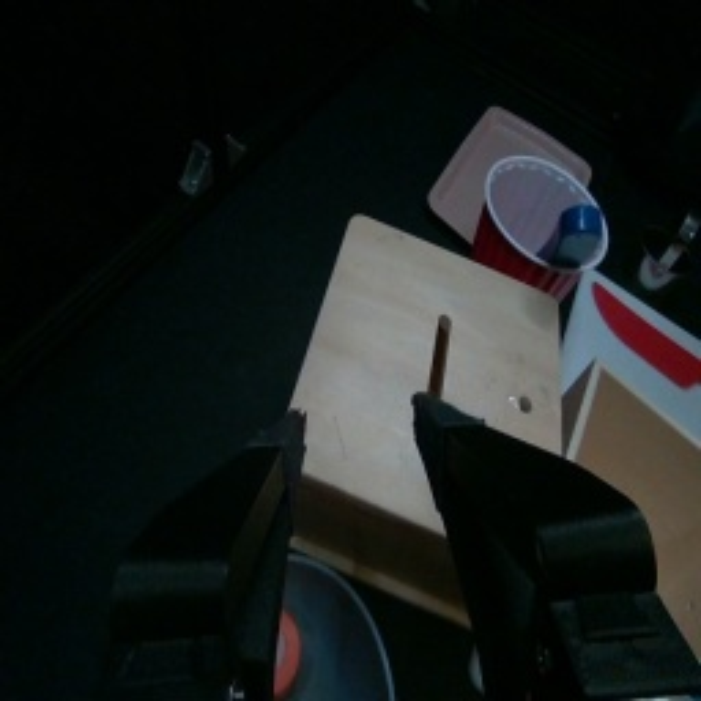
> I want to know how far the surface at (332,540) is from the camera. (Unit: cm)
29.4 centimeters
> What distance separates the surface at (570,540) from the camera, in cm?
6.0 centimeters
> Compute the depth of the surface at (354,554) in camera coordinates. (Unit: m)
0.297 meters
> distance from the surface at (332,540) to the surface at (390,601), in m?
0.059 meters
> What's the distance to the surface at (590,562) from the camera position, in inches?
2.4 inches
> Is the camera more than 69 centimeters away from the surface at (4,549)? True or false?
false
